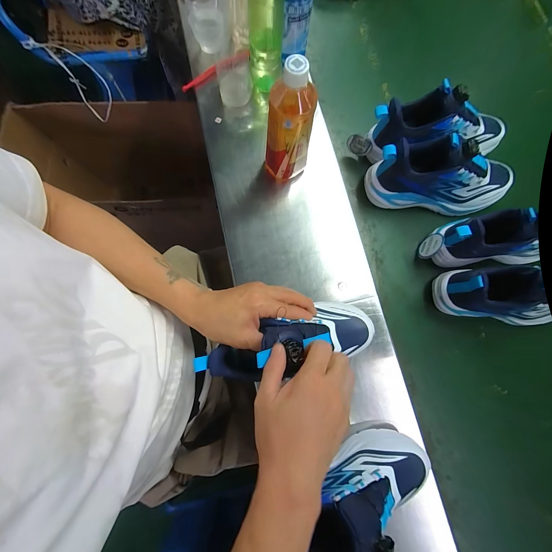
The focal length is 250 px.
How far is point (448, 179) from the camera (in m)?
0.395
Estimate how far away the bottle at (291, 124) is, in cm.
38.2
